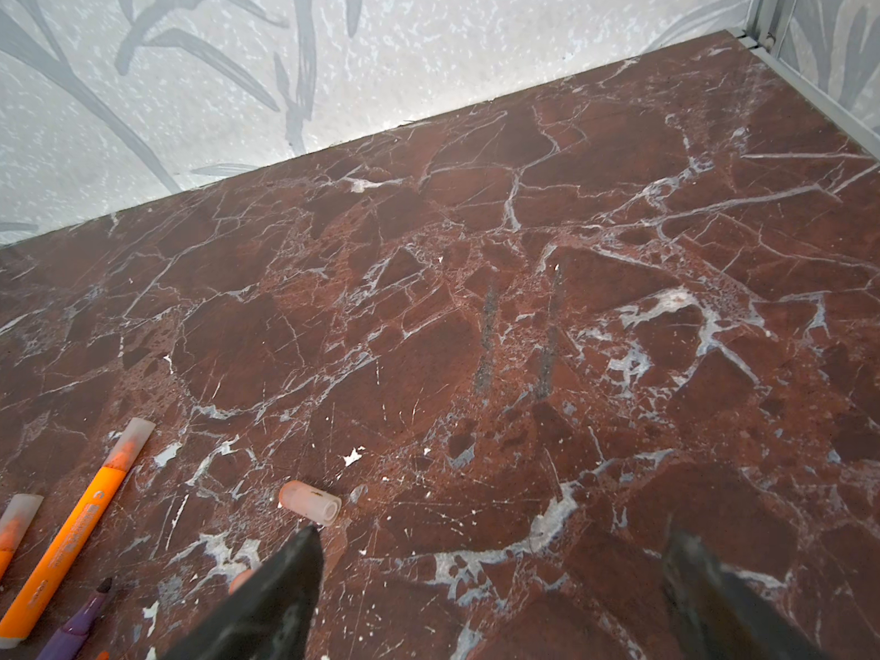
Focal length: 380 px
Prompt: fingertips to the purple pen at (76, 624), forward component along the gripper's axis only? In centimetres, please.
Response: 6 centimetres

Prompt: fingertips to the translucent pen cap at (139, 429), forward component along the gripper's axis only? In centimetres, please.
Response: 17 centimetres

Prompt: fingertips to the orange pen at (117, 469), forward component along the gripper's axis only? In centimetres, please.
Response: 14 centimetres

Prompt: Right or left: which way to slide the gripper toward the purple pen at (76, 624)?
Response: left

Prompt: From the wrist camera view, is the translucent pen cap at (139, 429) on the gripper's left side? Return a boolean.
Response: true

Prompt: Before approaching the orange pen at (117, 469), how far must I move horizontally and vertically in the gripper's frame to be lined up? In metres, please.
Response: left 0.27 metres and down 0.12 metres

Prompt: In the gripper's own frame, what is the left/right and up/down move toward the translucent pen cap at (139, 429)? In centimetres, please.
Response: left 27 centimetres and down 11 centimetres

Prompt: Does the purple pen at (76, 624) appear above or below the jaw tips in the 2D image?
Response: below

